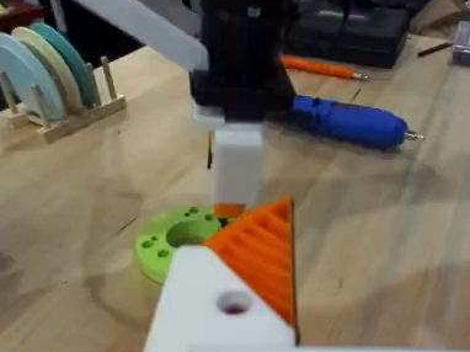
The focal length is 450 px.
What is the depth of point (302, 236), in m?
0.424
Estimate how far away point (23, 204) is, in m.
0.456
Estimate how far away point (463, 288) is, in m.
0.376
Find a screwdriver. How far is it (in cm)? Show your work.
Pixel: (364, 126)
Edges: (350, 141), (358, 106)
Apparent size = sqrt((358 - 350)**2 + (141 - 106)**2) = 36 px
Real size ~ 4.3 cm
Distance = focal length * real size / apparent size = 450 * 4.3 / 36 = 53.8 cm
